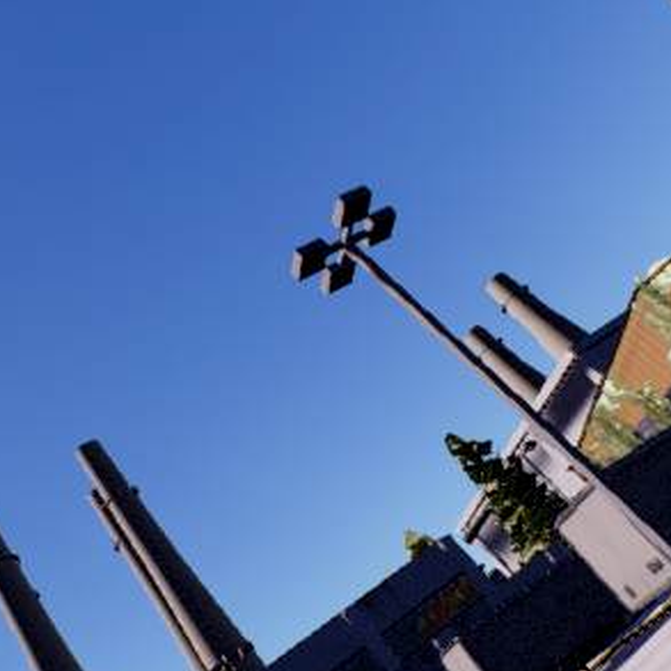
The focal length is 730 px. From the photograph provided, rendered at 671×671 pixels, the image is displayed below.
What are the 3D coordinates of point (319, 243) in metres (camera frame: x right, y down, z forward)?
(-0.37, -1.67, 14.22)

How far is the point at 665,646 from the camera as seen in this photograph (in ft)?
71.7

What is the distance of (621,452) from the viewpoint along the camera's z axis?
124 feet

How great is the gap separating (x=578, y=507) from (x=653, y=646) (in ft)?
28.4

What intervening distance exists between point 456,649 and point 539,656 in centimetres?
296

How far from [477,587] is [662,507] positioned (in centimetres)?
2952

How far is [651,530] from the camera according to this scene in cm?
1146

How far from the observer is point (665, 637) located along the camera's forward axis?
2364cm

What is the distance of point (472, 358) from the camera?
13.2 m

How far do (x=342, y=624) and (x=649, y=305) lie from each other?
24.1 meters

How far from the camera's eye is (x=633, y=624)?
35420 mm

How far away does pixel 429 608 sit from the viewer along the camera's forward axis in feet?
143

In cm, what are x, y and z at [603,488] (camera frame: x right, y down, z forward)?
(421, 251, 1190)

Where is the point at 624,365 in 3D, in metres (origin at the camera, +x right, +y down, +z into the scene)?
(13.37, 1.62, 35.72)

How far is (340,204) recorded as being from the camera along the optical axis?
45.4 feet

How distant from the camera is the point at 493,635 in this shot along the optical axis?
1068 inches
